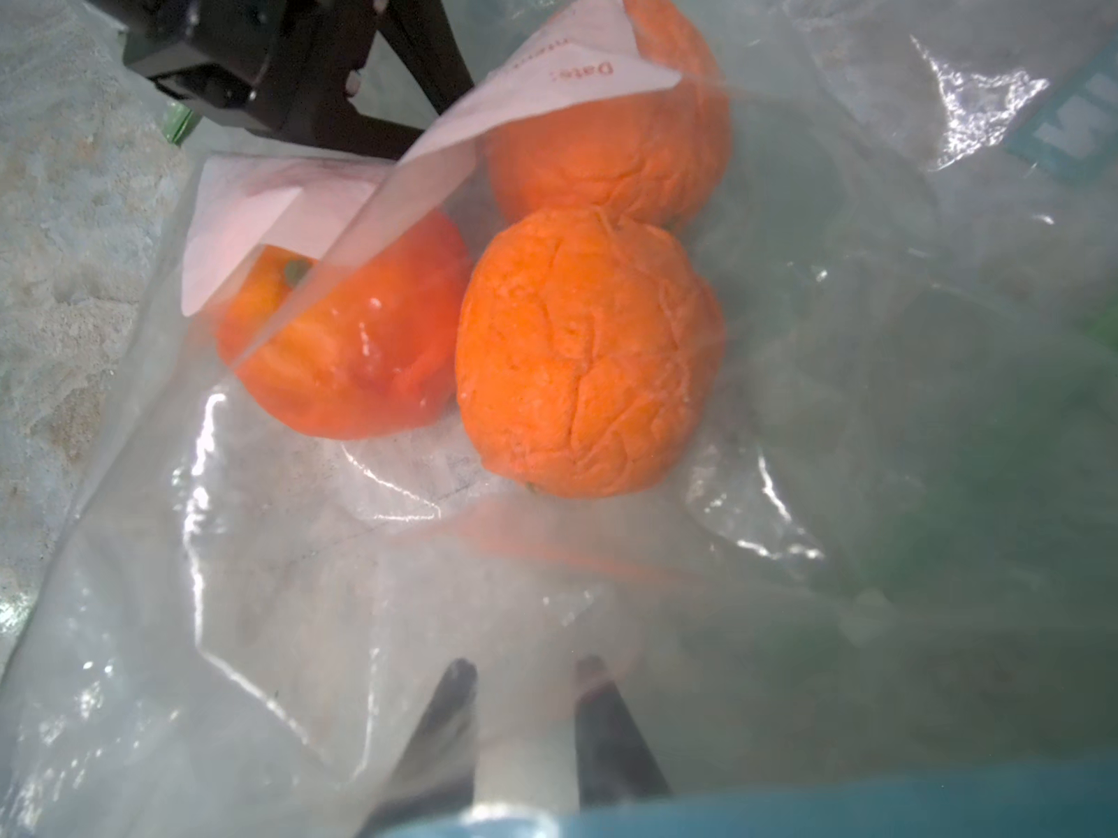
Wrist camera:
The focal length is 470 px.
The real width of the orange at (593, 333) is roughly sixty-one millimetres.
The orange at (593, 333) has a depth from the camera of one hundred one millimetres.
